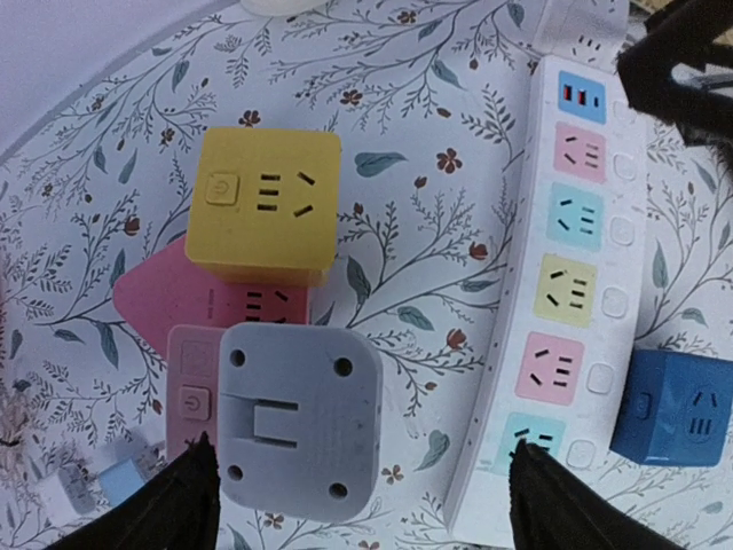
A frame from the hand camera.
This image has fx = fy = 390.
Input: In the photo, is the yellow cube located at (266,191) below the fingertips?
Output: No
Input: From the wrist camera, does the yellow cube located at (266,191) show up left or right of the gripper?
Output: Left
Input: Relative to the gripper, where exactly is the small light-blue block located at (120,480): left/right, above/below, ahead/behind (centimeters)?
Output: 15.9 cm to the left; 12.1 cm down; 5.5 cm forward
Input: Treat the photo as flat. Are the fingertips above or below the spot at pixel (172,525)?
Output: Above
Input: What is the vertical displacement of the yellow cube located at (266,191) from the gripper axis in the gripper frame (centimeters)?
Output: 5.1 cm up
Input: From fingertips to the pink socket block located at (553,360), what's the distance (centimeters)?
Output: Roughly 13.1 cm
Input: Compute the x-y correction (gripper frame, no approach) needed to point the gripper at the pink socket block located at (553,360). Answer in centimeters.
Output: 9.7 cm to the right; 3.2 cm down
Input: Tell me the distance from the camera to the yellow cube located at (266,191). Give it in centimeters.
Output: Roughly 14.8 cm
